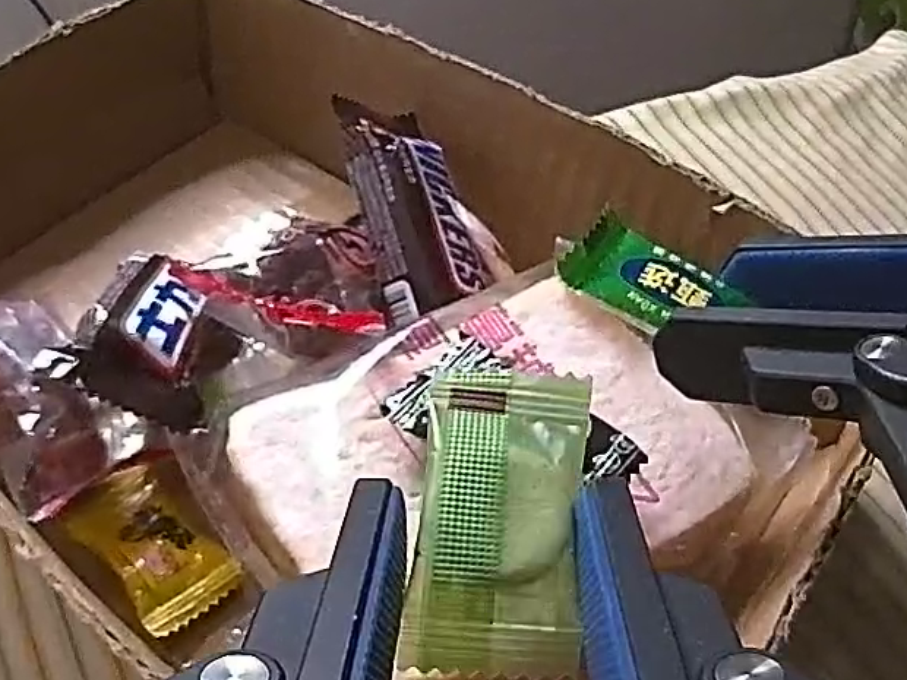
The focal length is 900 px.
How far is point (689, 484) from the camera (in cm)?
18.8
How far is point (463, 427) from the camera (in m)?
0.127
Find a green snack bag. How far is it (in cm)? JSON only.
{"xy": [495, 606], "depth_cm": 11.5}
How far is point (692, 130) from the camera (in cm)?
34.9
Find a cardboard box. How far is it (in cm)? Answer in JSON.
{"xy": [179, 110], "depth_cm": 31.0}
